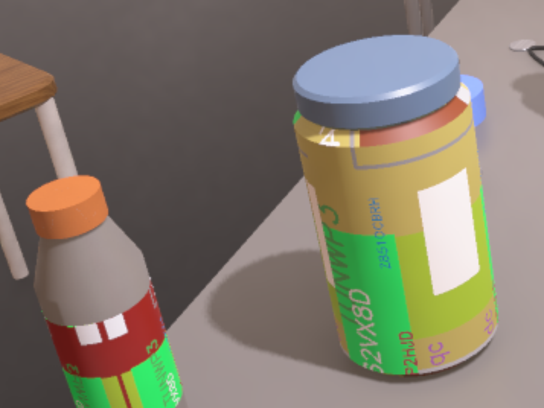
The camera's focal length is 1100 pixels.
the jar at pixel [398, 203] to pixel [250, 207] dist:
1660mm
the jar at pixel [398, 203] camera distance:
457mm
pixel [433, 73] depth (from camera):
448mm
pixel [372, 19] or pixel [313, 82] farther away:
pixel [372, 19]
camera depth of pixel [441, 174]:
456mm
